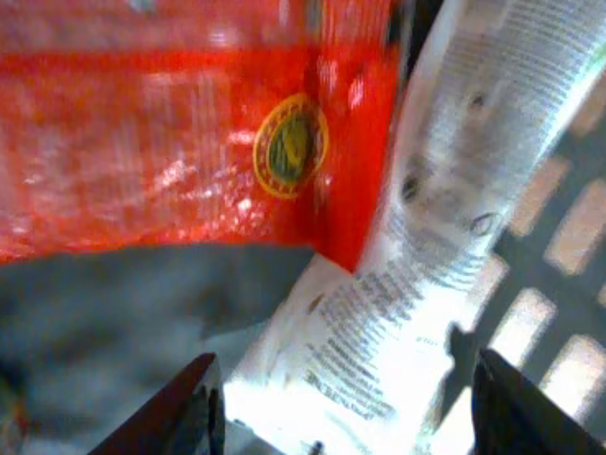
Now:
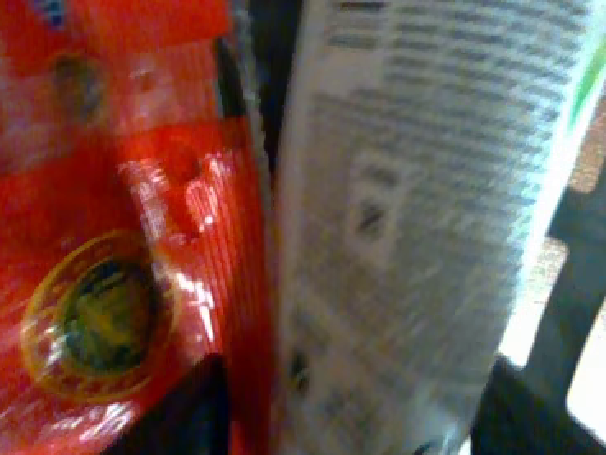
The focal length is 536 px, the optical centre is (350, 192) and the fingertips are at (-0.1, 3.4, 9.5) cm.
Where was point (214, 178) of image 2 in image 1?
[369, 78]
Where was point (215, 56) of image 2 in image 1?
[390, 7]
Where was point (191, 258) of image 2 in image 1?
[345, 124]
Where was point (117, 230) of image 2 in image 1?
[309, 100]
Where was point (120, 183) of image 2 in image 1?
[317, 69]
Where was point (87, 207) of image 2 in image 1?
[299, 79]
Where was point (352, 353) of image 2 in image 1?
[451, 171]
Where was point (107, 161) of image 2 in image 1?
[313, 55]
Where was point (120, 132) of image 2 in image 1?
[327, 40]
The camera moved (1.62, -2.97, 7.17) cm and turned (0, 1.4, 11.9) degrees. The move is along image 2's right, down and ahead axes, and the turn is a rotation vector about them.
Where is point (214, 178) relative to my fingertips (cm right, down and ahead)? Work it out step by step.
Same point in image 1: (369, 78)
Lens distortion: small
Without the rotation = (369, 78) rotated by (0, -1.4, -11.9) degrees = (332, 78)
Shift in x = 332 - 214 = 118 px
Pixels from centre = 332 - 350 = -18 px
Depth = (focal length * move right - pixels from centre * move ahead) / shift = (536 * 1.62 - (-18) * 7.17) / 118 = (868.32 - (-129.06)) / 118 = 997.38 / 118 = 8.5 cm
Right of the camera = (x - centre x) * depth / focal length = (214 - 350) * 8.5 / 536 = -2.2 cm
Down from the camera = (y - centre y) * depth / focal length = (178 - 192) * 8.5 / 536 = -0.2 cm
Offset = (right, down, depth) - fingertips = (-2.2, -0.2, 8.5) - (-0.1, 3.4, 9.5) = (-2.1, -3.6, -1.0) cm
Would closing now pinch that exact spot? no
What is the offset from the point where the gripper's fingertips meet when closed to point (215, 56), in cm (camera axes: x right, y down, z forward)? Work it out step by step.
Same point in image 1: (390, 7)
Lens distortion: small
Without the rotation = (390, 7) rotated by (0, -1.4, -11.9) degrees = (338, 4)
Shift in x = 338 - 215 = 123 px
Pixels from centre = 338 - 350 = -12 px
Depth = (focal length * move right - pixels from centre * move ahead) / shift = (536 * 1.62 - (-12) * 7.17) / 123 = (868.32 - (-86.04)) / 123 = 954.36 / 123 = 7.8 cm
Right of the camera = (x - centre x) * depth / focal length = (215 - 350) * 7.8 / 536 = -2.0 cm
Down from the camera = (y - centre y) * depth / focal length = (56 - 192) * 7.8 / 536 = -2.0 cm
Offset = (right, down, depth) - fingertips = (-2.0, -2.0, 7.8) - (-0.1, 3.4, 9.5) = (-1.9, -5.4, -1.7) cm
Would closing now pinch that exact spot? no
